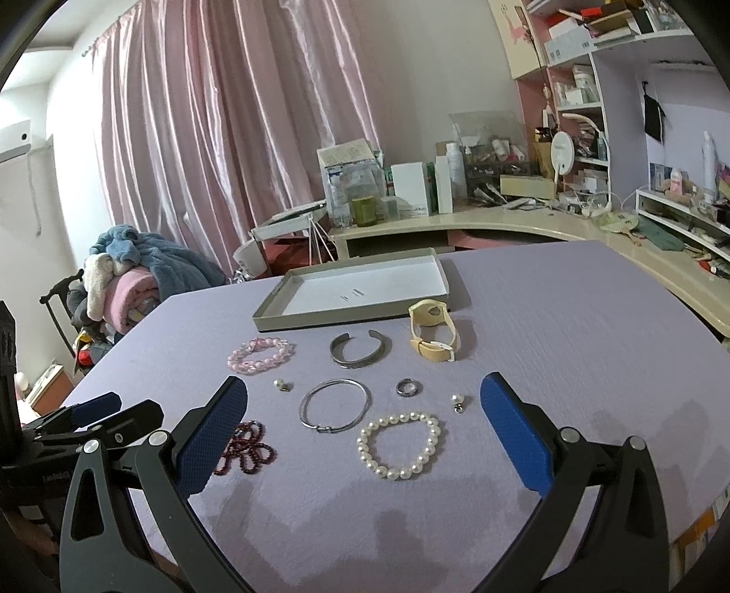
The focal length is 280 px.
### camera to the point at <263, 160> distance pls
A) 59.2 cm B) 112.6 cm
B)

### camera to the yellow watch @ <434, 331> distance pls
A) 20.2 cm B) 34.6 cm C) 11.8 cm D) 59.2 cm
B)

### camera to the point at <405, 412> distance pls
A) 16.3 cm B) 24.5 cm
B)

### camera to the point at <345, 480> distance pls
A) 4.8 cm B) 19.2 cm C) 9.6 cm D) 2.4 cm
B)

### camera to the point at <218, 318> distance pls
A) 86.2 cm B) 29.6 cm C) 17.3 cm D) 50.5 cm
D)

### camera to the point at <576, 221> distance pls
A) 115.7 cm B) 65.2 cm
B)

